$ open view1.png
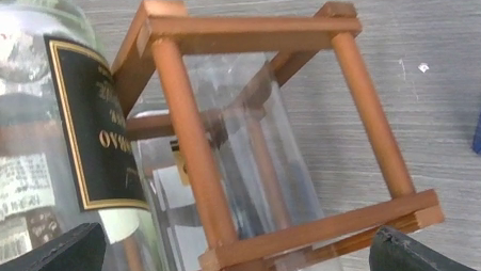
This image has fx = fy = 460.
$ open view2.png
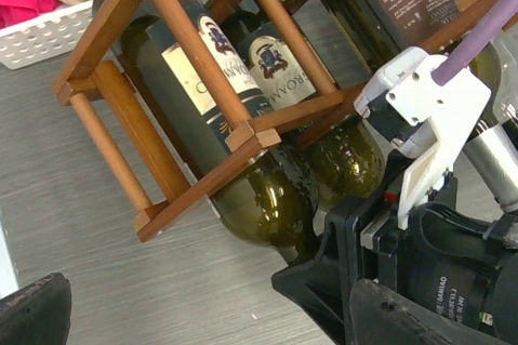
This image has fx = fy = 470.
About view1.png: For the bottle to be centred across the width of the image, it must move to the right.
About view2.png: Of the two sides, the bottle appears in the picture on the right.
